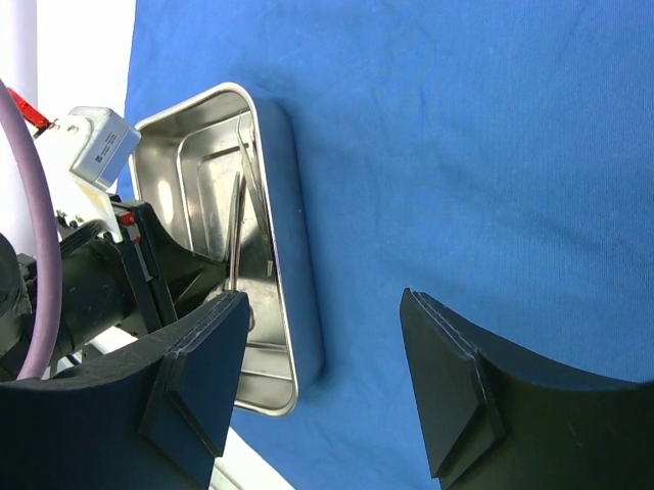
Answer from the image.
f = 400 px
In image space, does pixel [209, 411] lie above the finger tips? No.
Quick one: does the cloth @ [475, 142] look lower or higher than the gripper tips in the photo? The cloth @ [475, 142] is higher in the photo.
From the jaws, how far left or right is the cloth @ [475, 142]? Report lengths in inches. That's 3.4 inches to the right.
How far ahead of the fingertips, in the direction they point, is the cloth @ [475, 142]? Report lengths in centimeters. 10.5 centimeters along the approach axis.
